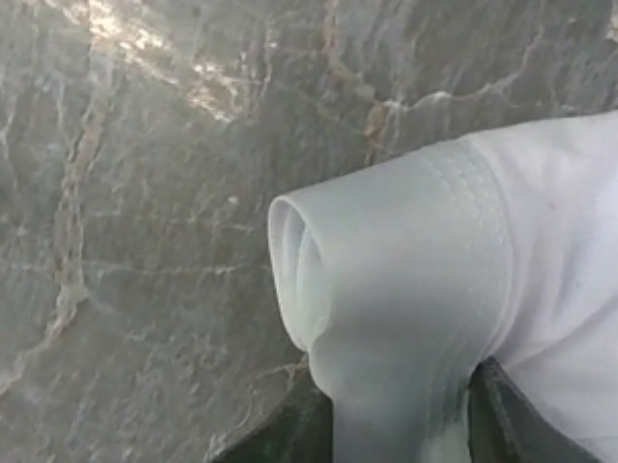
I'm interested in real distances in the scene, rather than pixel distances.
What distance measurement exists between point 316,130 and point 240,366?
47mm

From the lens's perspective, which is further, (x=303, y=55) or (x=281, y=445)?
(x=303, y=55)

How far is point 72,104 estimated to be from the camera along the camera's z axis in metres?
0.141

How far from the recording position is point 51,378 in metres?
0.157

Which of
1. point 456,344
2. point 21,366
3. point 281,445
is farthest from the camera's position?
point 21,366

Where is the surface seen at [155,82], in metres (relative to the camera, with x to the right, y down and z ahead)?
(-0.025, -0.025, 0.139)

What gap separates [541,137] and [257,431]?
0.220 ft

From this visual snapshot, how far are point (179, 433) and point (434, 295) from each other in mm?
63

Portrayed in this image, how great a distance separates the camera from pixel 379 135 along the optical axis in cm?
13.9

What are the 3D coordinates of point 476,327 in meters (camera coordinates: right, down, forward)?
(0.028, 0.016, 0.130)

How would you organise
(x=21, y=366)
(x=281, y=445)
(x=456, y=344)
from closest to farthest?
(x=281, y=445) → (x=456, y=344) → (x=21, y=366)

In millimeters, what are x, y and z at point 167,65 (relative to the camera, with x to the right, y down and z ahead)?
(-23, -27, 138)

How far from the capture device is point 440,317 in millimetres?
127

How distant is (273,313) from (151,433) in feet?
0.116

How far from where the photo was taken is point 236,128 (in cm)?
14.0

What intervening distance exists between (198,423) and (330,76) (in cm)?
7.2

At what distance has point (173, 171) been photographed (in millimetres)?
143

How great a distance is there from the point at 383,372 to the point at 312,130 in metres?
0.043

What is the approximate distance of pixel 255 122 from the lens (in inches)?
5.51

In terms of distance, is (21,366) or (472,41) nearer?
(472,41)

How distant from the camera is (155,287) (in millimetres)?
150

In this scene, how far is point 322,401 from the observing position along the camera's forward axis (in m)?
0.121

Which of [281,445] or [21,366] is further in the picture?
[21,366]
